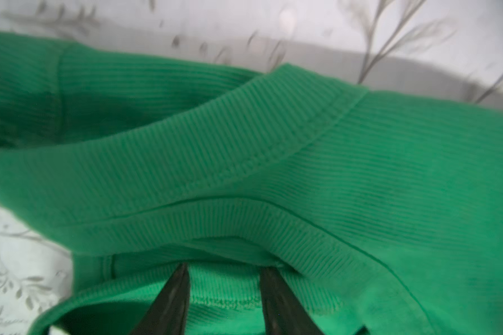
To center on the green cloth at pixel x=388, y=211, the arm must translate right.
